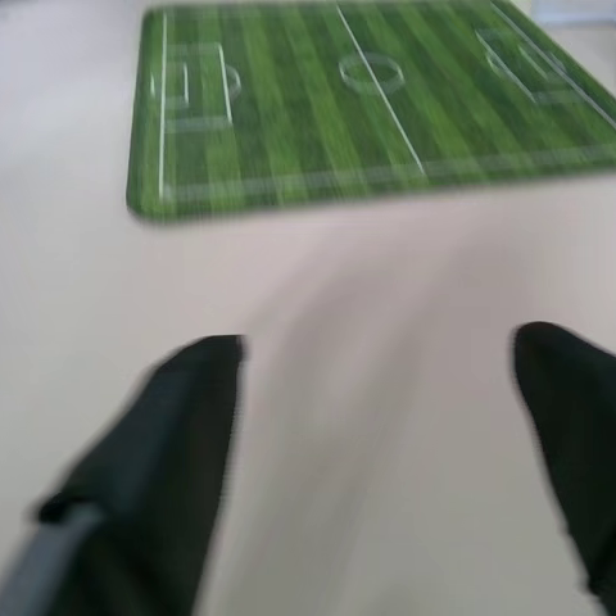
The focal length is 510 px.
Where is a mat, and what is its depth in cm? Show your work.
Position in the image: (380, 103)
Opposite edges: (133, 118), (578, 65)
Size in the image = sqrt((578 - 133)**2 + (118 - 65)**2) = 448 px
Physical size ~ 24.6 cm
Depth = focal length * physical size / size in the image = 510 * 24.6 / 448 = 28.0 cm
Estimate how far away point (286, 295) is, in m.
0.173
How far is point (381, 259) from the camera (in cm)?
18.7
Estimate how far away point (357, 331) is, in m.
0.163
